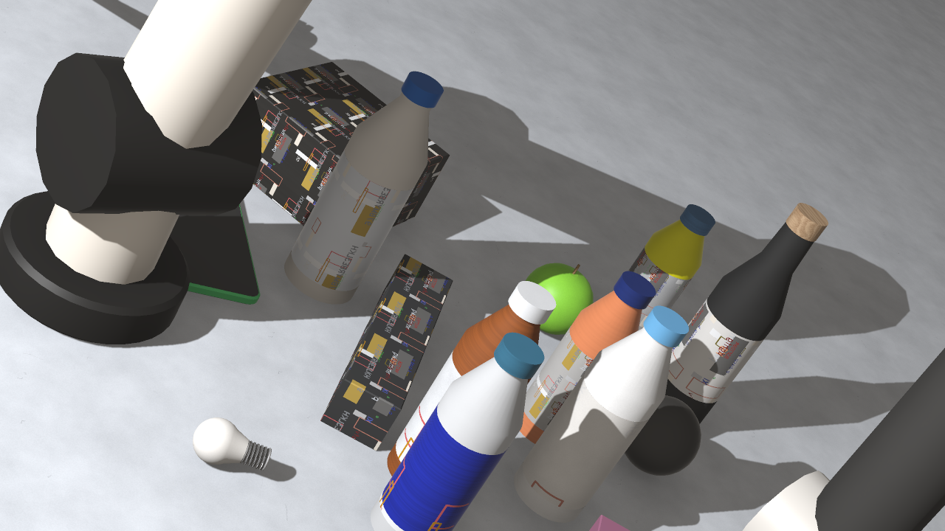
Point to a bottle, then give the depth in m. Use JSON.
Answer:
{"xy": [364, 195], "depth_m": 1.136}

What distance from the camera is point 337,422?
1.065m

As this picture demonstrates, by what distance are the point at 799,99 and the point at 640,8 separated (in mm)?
282

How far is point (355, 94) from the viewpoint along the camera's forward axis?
4.401 feet

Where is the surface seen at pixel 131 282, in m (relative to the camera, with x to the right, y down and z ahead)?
(-0.241, 0.012, 1.030)

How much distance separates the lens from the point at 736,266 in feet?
5.374

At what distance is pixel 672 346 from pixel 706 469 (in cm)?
26.8

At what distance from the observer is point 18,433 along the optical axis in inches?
36.01

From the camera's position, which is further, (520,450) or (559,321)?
(559,321)

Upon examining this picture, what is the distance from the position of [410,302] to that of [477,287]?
16.7 cm

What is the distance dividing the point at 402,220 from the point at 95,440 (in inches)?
18.56

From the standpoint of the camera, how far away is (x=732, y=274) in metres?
1.242

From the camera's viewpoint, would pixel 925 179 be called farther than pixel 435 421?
Yes

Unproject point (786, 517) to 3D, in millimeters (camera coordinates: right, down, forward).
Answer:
(202, 162, 936)

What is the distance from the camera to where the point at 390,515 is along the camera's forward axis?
3.248ft

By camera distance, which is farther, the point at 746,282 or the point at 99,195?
the point at 746,282

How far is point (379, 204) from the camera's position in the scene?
1141 millimetres

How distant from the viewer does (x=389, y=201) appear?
3.749 ft
